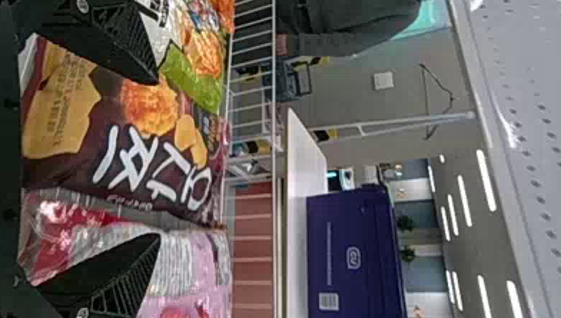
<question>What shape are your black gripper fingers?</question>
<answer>They are roughly triangular, tapering to a point.</answer>
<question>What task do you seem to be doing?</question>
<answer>Handling bags of snacks at a shelf</answer>
<question>Depth check: which is nearer the camera, the dark red snack bag located at 123,131 or the spot at 29,231?</question>
<answer>spot at 29,231</answer>
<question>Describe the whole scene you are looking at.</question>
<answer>The view is turned on its side and shows colorful snack bags close to my two black gripper fingers, next to white wire racks. Beyond them are a dark blue box with a white label, a person in dark clothing, and a room with rows of bright ceiling lights. A white perforated panel runs along the right side.</answer>
